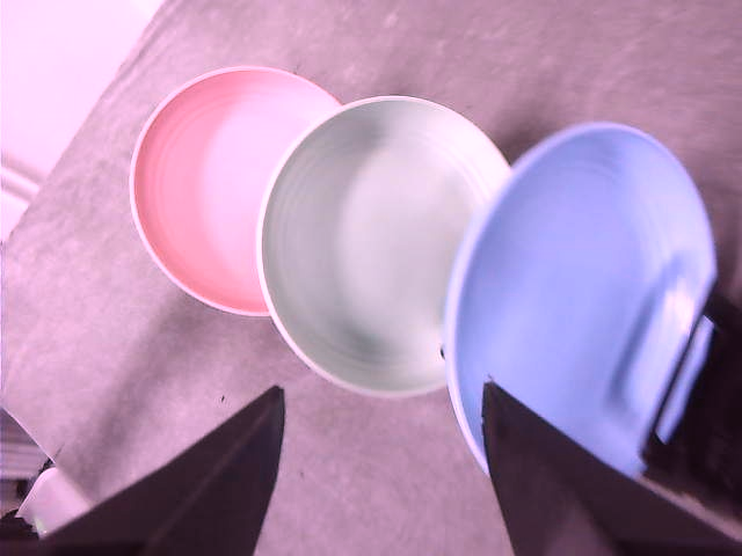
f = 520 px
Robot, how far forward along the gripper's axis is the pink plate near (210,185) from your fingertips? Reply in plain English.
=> Still 328 millimetres.
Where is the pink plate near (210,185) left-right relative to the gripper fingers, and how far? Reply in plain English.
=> Best guess: 141 millimetres left.
